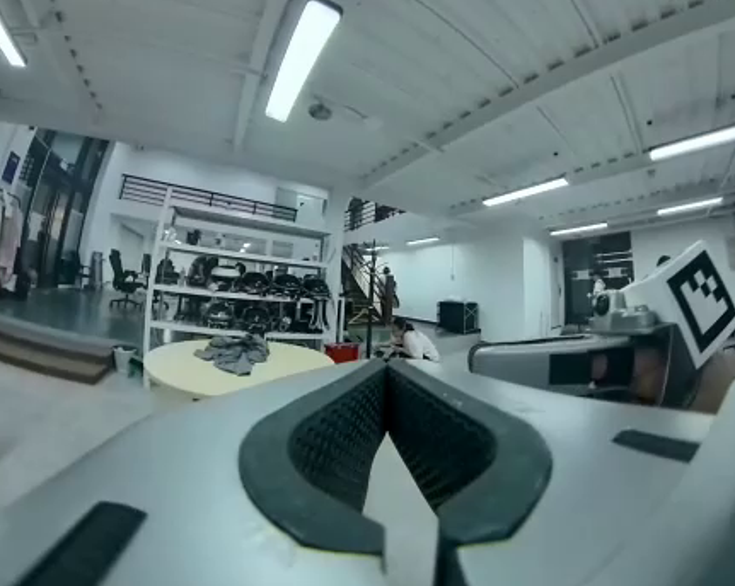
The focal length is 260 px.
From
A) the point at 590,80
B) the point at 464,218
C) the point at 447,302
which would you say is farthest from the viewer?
the point at 447,302

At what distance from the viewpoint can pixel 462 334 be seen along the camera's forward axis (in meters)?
5.364

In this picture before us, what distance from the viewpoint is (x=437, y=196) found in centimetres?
426.4

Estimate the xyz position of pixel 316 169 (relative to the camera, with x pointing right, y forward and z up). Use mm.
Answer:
(-765, 3399, 1769)

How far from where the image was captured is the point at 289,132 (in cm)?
254.3

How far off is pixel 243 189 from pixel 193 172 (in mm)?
1657

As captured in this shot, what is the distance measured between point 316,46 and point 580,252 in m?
6.997

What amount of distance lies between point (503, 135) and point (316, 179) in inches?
100.36

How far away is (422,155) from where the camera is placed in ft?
8.580

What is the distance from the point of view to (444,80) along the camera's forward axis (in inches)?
62.13

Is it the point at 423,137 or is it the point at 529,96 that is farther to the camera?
the point at 423,137

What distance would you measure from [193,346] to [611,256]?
7541 mm

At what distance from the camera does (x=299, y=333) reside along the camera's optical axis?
291.6cm

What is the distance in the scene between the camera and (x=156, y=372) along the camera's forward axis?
3.073 feet

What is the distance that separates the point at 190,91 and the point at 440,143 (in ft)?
8.698

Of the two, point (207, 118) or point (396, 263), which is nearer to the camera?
point (207, 118)

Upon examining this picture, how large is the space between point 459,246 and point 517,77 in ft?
15.155

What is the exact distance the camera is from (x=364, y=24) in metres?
1.119

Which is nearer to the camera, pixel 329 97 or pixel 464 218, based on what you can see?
pixel 329 97

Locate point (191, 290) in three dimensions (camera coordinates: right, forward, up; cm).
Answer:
(-176.5, 235.5, -3.7)

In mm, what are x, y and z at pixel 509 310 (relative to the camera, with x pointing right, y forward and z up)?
(2905, 4968, -458)

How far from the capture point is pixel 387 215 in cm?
668.0

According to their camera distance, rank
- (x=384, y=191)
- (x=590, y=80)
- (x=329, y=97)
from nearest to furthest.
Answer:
(x=590, y=80)
(x=329, y=97)
(x=384, y=191)
